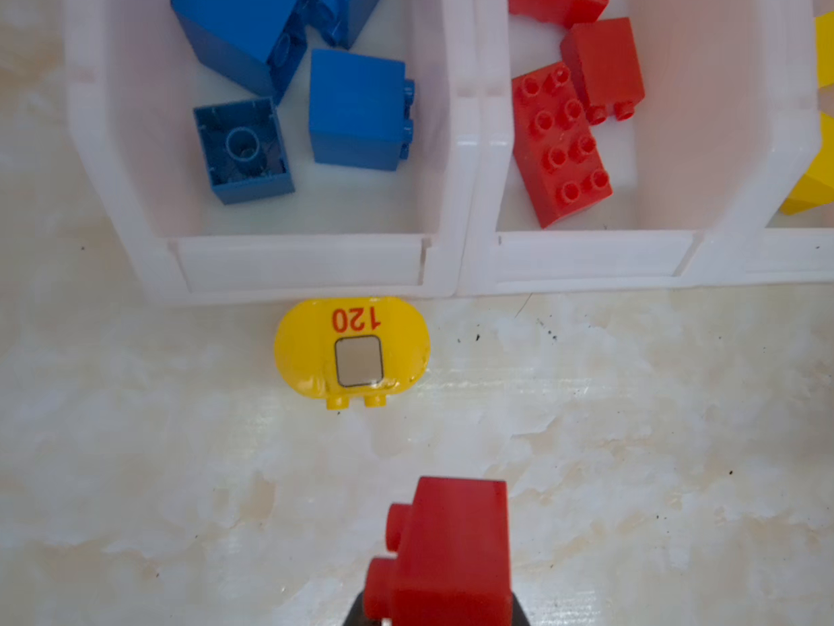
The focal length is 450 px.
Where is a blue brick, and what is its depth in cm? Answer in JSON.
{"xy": [249, 169], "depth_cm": 19.3}
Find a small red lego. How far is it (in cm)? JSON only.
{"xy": [599, 48], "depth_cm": 22.2}
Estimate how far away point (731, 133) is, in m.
0.178
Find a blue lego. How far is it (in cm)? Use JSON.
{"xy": [361, 90], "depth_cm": 18.5}
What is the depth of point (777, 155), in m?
0.169
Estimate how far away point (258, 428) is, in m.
0.208
